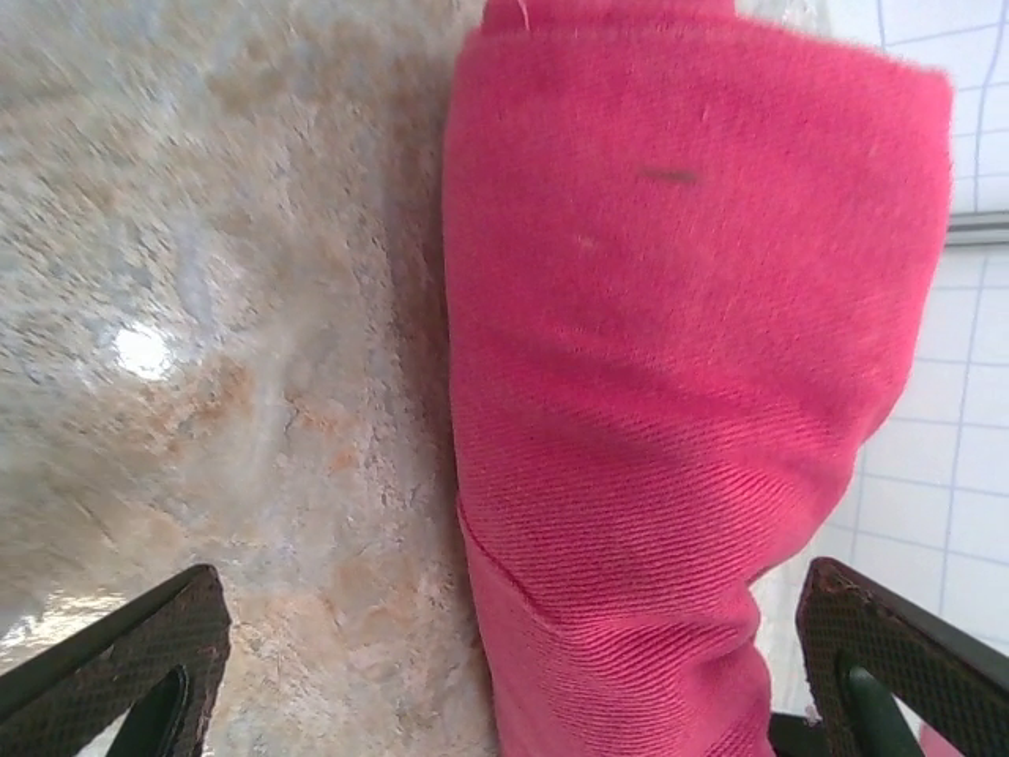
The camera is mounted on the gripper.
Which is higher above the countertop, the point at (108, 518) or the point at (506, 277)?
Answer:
point at (506, 277)
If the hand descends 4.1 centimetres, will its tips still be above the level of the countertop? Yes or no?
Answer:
yes
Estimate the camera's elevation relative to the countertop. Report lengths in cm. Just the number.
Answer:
12
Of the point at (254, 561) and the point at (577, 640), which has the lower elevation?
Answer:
point at (254, 561)
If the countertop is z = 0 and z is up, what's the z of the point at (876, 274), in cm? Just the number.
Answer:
10
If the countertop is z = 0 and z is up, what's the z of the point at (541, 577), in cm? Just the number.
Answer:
5
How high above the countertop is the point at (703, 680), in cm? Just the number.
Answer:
8
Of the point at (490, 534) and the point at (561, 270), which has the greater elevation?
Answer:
point at (561, 270)
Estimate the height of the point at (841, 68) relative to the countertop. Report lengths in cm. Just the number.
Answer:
10
